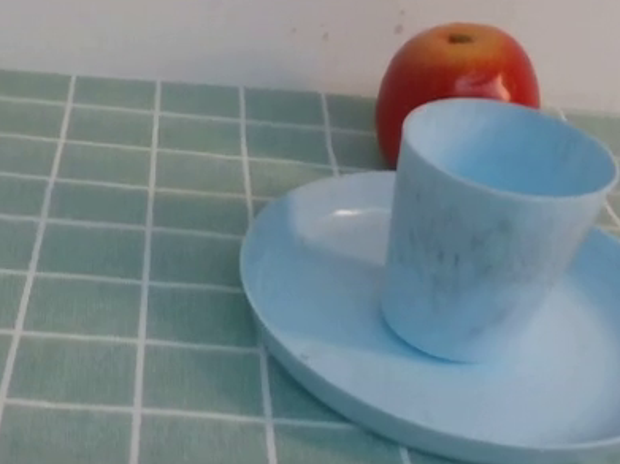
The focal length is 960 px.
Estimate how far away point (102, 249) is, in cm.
43.2
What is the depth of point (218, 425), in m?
0.350
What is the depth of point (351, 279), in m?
0.429
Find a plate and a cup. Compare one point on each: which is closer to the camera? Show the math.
Plate: pixel (606, 365), depth ≈ 39.8 cm
Cup: pixel (462, 238), depth ≈ 35.3 cm
Compare the depths: 35.3 < 39.8
Closer: cup
